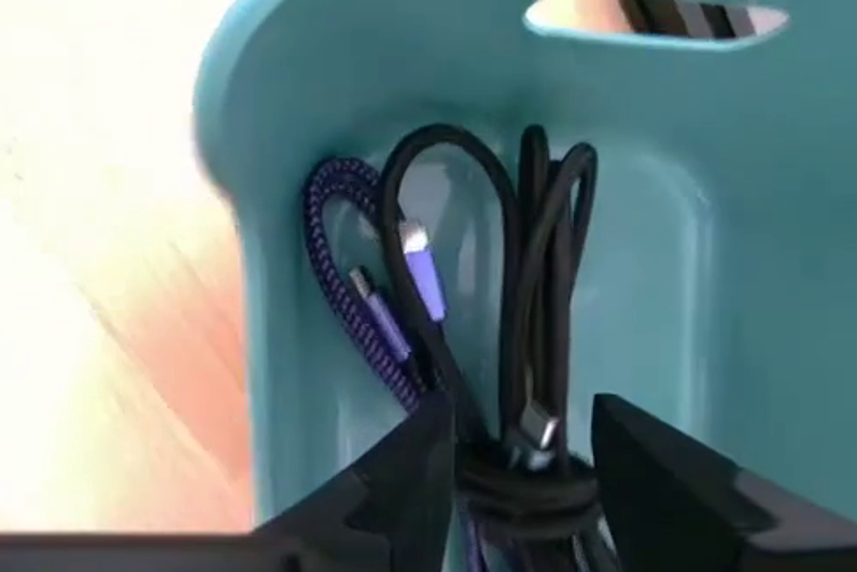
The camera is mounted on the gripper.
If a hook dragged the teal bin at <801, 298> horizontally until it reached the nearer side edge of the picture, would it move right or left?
Right
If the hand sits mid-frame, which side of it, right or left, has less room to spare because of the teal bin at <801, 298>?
Right
